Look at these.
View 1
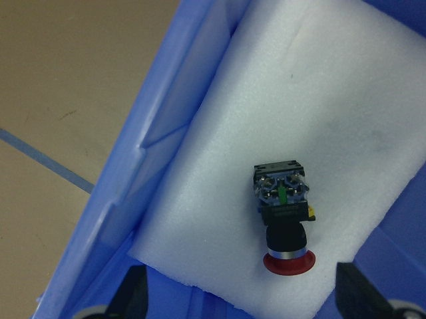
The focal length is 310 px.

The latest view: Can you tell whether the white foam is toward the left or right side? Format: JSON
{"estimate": "right"}

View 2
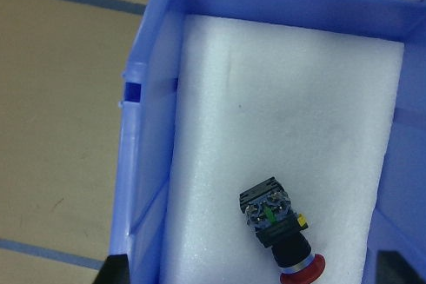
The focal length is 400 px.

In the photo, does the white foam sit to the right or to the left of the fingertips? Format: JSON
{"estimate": "right"}

